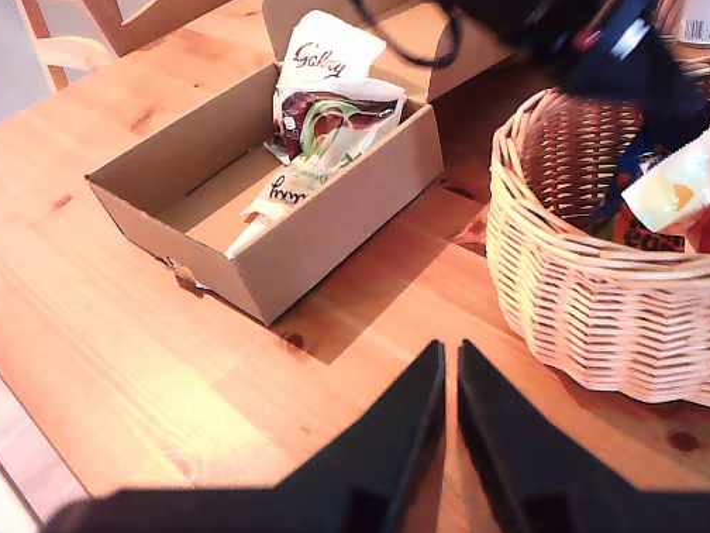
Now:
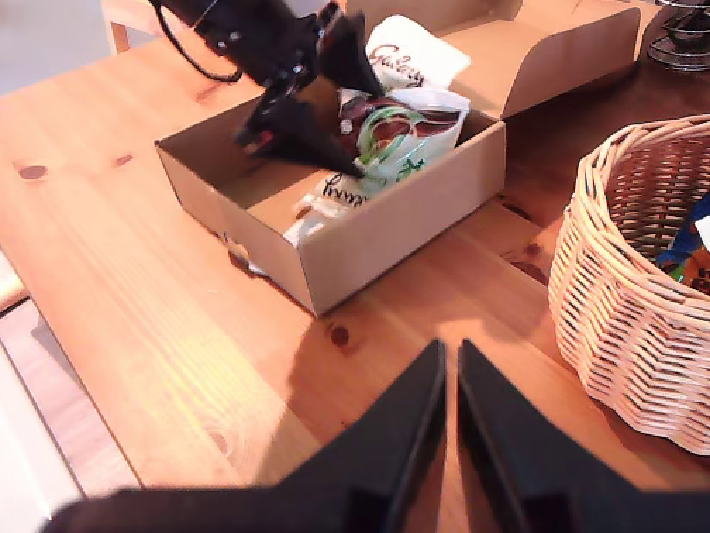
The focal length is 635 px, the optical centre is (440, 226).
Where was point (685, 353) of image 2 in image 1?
[611, 305]
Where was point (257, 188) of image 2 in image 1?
[198, 208]
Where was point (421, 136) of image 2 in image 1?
[358, 127]
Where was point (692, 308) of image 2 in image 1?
[608, 260]
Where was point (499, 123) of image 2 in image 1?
[426, 106]
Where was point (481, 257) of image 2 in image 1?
[427, 242]
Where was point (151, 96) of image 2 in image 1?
[84, 133]
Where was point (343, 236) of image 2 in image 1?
[282, 239]
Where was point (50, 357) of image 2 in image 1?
[7, 410]
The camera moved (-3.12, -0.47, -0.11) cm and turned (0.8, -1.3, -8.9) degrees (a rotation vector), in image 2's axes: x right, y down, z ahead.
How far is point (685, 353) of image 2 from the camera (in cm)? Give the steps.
In image 1: (611, 305)
Lens distortion: small
Without the rotation = (611, 305) rotated by (-0.8, 1.3, 8.9) degrees = (612, 341)
Shift in x = 612 - 685 = -73 px
Pixels from centre = 612 - 440 = 172 px
Depth = (focal length · move right - pixels from centre · move ahead) / shift = (635 · (-3.12) - 172 · (-0.11)) / (-73) = (-1981.2 - (-18.92)) / (-73) = -1962.28 / (-73) = 26.9 cm
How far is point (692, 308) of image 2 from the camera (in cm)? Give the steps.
In image 1: (608, 260)
Lens distortion: small
Without the rotation = (608, 260) rotated by (-0.8, 1.3, 8.9) degrees = (616, 296)
Shift in x = 616 - 692 = -76 px
Pixels from centre = 616 - 440 = 176 px
Depth = (focal length · move right - pixels from centre · move ahead) / shift = (635 · (-3.12) - 176 · (-0.11)) / (-76) = (-1981.2 - (-19.36)) / (-76) = -1961.84 / (-76) = 25.8 cm
